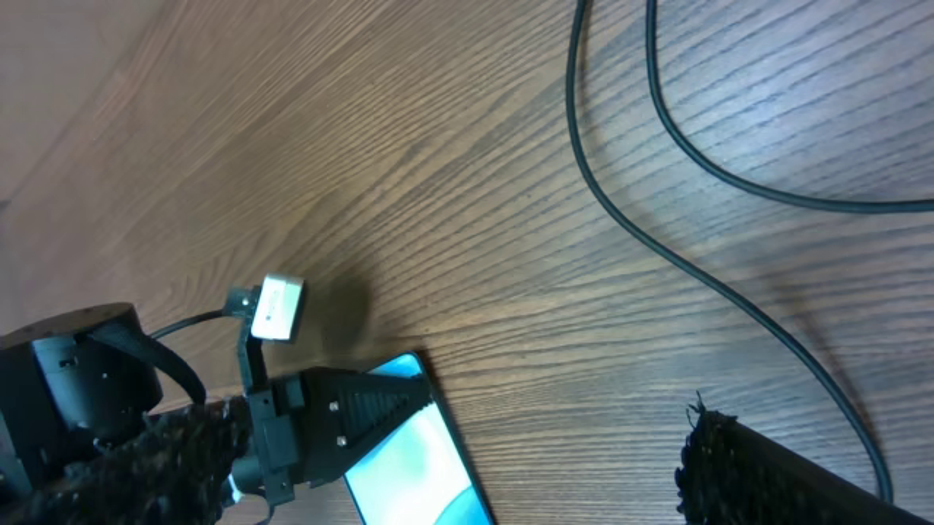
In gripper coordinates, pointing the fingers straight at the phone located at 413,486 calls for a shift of 36 mm to the left and 213 mm down.
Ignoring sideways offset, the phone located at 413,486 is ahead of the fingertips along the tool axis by 166 mm.
